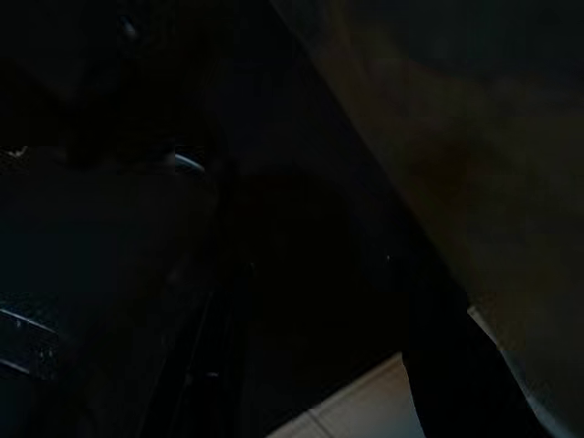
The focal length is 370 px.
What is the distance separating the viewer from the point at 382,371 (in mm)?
795
